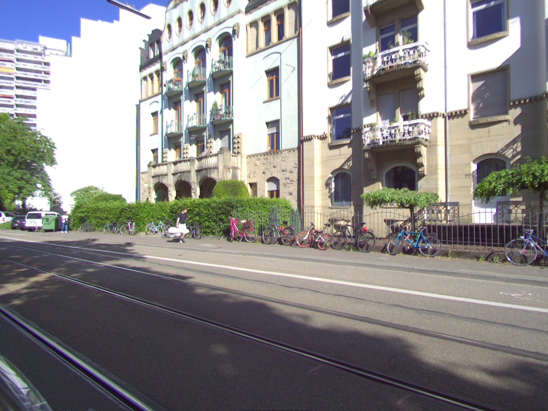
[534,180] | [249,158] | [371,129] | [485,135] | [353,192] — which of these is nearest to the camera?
[534,180]

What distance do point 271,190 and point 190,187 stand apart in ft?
26.8

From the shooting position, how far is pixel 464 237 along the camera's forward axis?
11.9 meters

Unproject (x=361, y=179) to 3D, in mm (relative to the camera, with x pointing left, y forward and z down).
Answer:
(-4764, 18358, -1348)

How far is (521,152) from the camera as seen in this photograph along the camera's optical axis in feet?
45.1

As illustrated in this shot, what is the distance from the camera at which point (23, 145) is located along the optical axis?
40035 millimetres

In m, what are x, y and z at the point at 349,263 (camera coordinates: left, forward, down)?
(-2.15, 9.63, 1.59)

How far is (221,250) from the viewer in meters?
13.3

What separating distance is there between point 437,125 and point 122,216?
2001cm

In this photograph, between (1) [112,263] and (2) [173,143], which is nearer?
(1) [112,263]

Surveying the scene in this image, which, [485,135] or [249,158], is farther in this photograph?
[249,158]

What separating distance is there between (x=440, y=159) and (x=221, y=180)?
1334 centimetres

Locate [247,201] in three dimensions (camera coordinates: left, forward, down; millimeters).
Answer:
(1309, 17111, -197)

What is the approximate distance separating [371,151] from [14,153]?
38.3 meters

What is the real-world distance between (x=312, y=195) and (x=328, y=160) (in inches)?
87.7

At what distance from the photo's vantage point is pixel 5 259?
1195 cm

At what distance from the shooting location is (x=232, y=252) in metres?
12.5

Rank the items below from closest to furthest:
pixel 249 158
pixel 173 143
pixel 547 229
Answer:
1. pixel 547 229
2. pixel 249 158
3. pixel 173 143

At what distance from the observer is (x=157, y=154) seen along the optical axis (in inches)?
1257

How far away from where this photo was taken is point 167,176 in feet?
88.8

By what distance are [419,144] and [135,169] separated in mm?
32996

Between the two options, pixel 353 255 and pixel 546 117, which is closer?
pixel 353 255

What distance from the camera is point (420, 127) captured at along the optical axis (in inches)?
631
